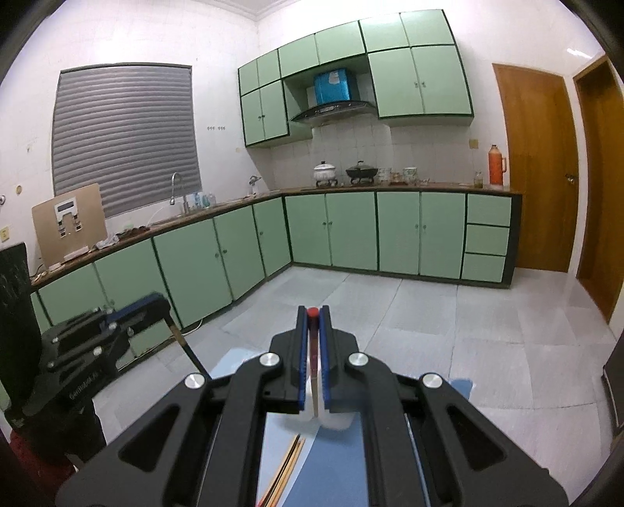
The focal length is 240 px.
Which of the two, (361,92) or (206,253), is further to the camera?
(361,92)

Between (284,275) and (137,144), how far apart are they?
6.165 feet

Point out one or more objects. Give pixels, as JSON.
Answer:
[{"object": "red-tipped chopstick", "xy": [313, 351]}]

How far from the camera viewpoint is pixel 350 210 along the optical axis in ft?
6.582

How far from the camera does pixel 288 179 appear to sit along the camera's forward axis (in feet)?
9.367

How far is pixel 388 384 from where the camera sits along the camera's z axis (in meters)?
0.064

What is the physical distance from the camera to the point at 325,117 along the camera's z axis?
201.5cm

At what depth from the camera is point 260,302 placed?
1899mm

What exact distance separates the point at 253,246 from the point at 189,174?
37.45 inches

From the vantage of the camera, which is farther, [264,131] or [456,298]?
[264,131]

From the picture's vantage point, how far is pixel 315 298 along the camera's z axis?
187.0 cm

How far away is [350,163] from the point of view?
7.792 ft

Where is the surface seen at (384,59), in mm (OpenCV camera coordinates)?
(586, -1599, 1403)

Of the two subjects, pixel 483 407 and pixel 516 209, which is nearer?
pixel 483 407

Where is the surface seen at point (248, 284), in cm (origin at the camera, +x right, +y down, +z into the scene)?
(-55.1, 24.9, 199.5)

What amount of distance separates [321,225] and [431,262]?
1041mm

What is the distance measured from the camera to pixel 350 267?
221.1 centimetres

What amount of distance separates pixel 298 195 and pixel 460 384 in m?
2.060
